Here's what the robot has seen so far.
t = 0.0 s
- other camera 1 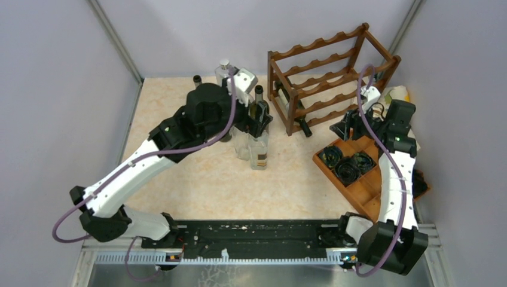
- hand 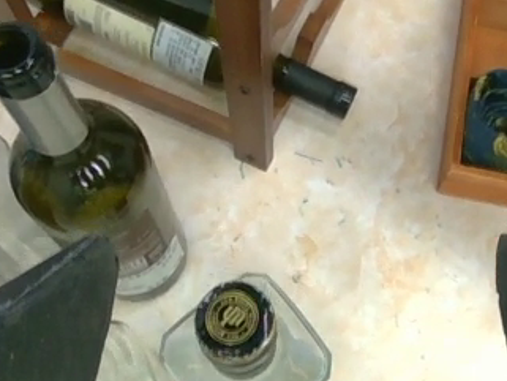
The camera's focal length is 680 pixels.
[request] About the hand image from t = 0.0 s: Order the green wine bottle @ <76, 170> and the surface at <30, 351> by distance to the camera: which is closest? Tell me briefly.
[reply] The surface at <30, 351>, it seems.
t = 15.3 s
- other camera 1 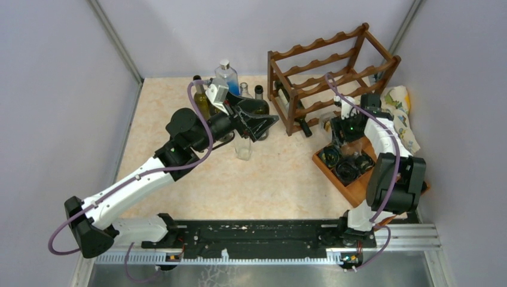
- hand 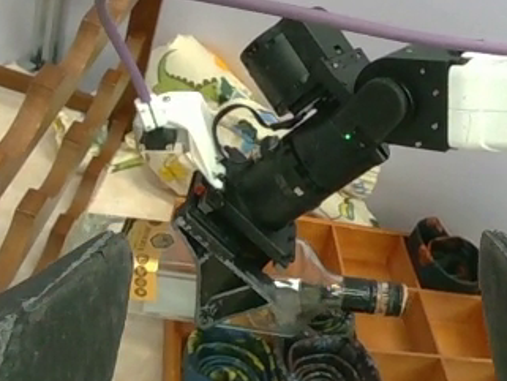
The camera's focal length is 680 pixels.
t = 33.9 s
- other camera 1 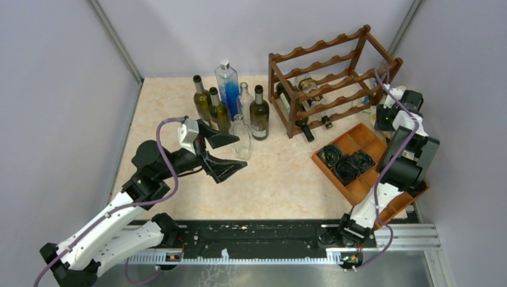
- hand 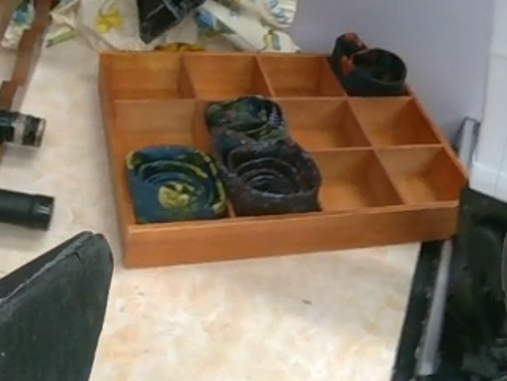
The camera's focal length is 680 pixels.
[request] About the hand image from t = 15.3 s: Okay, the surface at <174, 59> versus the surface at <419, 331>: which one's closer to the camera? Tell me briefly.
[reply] The surface at <419, 331>.
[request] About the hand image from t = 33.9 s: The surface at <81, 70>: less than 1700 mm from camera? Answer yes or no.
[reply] yes
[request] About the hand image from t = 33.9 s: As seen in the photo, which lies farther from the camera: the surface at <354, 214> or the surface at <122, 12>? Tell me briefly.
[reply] It would be the surface at <122, 12>.
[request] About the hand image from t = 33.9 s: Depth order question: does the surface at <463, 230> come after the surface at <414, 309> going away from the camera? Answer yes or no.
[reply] no
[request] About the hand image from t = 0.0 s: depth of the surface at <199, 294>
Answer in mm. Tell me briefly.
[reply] The surface at <199, 294> sits about 527 mm away.
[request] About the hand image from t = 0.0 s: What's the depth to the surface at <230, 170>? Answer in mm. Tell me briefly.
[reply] Estimated at 564 mm.
